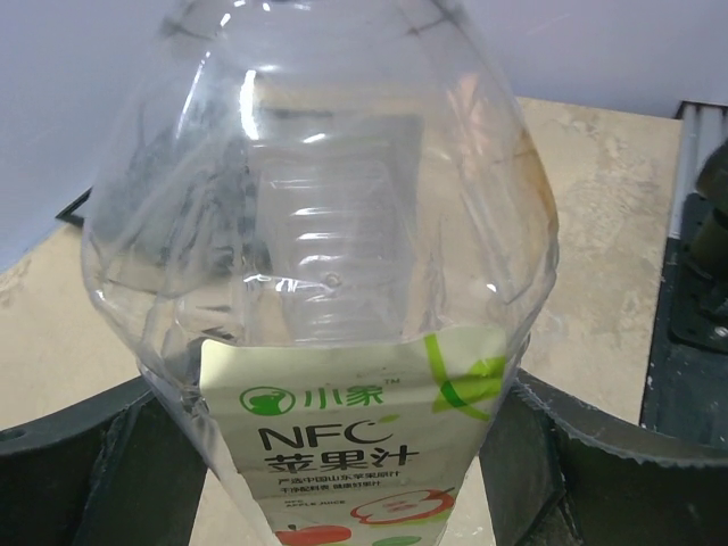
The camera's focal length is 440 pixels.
<question>The spot at pixel (65,372) closer than the spot at pixel (553,140)?</question>
<answer>yes</answer>
<question>What depth does the camera see the spot at pixel (17,281) at (centimeters)?</question>
<answer>53cm</answer>
<question>What distance separates the spot at pixel (44,269) from the spot at pixel (556,92) (centimeters)?</question>
<answer>73cm</answer>
<question>Is the spot at pixel (109,470) farther from the camera than the spot at pixel (556,92)?</question>
<answer>no</answer>
<question>Can you tell how far the spot at pixel (44,269) is from the camera (centimeters)?</question>
<answer>54cm</answer>
